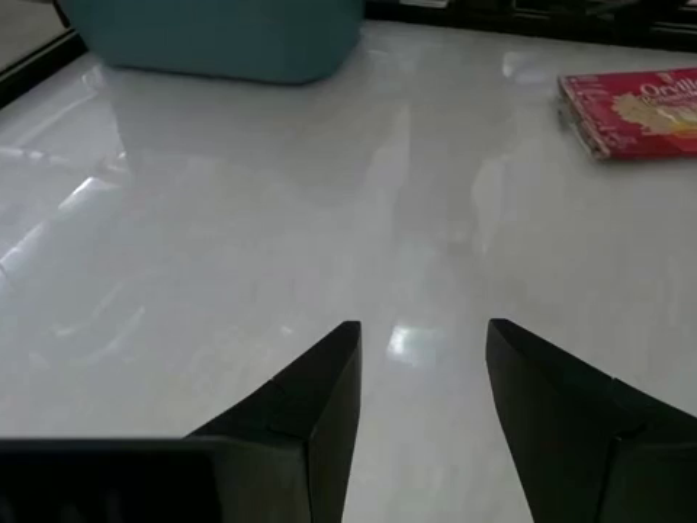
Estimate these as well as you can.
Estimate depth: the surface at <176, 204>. 315 millimetres
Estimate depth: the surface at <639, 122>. 319 millimetres
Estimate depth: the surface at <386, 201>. 304 millimetres
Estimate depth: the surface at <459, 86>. 390 millimetres
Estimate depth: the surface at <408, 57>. 427 millimetres
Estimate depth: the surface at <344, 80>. 409 millimetres
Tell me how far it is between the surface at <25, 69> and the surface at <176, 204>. 241 millimetres
